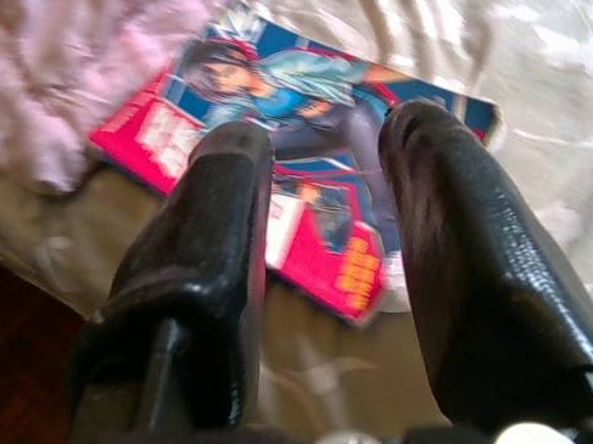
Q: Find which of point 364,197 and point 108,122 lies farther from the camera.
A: Comparing point 364,197 with point 108,122, the object at greater depth is point 108,122.
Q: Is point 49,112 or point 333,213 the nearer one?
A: Weighing point 49,112 against point 333,213 for camera distance, the nearer is point 333,213.
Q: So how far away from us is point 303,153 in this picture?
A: Looking through the camera, point 303,153 is about 28.7 centimeters away.
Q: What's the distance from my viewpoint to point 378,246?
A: Seen from the camera, point 378,246 lies at a depth of 25.0 centimeters.
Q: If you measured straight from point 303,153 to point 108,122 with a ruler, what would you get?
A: Point 108,122 lies at a distance from point 303,153 of about 13.1 centimeters.
